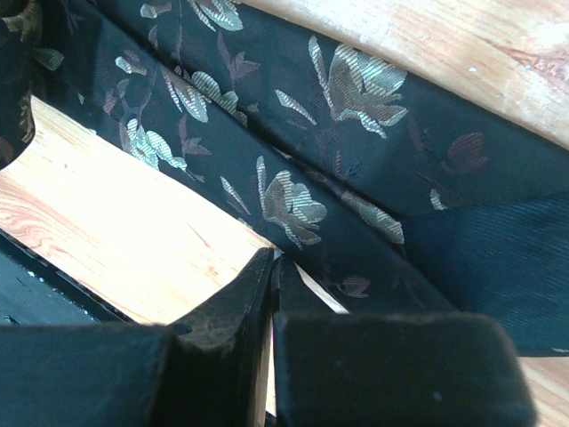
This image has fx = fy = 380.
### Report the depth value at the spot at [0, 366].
3.2 cm, roughly.

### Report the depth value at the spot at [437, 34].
Looks like 9.6 cm.

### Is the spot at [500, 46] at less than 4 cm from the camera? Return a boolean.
False

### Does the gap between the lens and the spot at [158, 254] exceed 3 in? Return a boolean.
True

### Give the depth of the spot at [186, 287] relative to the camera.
Roughly 18.7 cm.

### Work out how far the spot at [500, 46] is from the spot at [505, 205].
Just about 4.0 cm.

